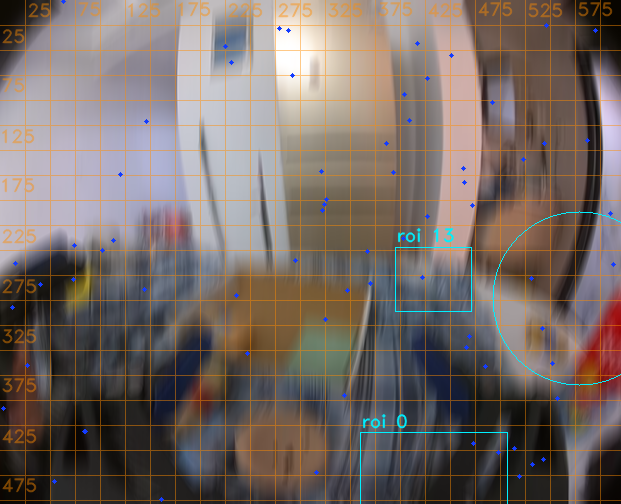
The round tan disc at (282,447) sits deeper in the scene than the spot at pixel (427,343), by 5.8 centimeters.
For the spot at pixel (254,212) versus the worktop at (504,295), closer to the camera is the worktop at (504,295).
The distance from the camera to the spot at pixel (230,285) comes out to 40.5 centimeters.
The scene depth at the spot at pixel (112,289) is 32.5 centimeters.
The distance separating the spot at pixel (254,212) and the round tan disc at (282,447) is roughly 167.0 centimeters.
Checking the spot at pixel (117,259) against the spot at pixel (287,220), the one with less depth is the spot at pixel (117,259).
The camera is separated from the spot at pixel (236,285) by 41.8 centimeters.
